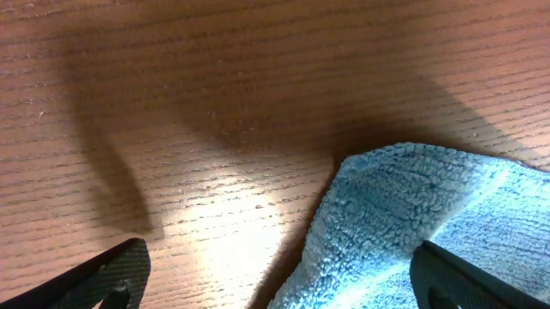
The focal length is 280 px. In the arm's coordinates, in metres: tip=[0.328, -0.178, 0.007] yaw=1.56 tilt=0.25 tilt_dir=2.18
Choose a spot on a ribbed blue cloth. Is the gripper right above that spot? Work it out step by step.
Ribbed blue cloth: at (415, 192)
Where the gripper would land: (266, 227)
Offset right in the picture ≈ 0.052 m
Offset up in the picture ≈ 0.018 m
Picture right, in the arm's axes = (cos(yaw), sin(yaw)) = (cos(1.56), sin(1.56)) = (0.011, 1.000)
Picture up, in the arm's axes = (-sin(yaw), cos(yaw)) = (-1.000, 0.011)
Move = offset right · picture right + offset up · picture up = 0.052 · (0.011, 1.000) + 0.018 · (-1.000, 0.011) = (-0.017, 0.052) m
Target = tip + move = (0.328, -0.178) + (-0.017, 0.052) = (0.311, -0.126) m
Length of the move = √((-0.017)² + 0.052²) = 0.055 m
Lined up (within 0.02 m)? 0.055 ≥ 0.02, so no
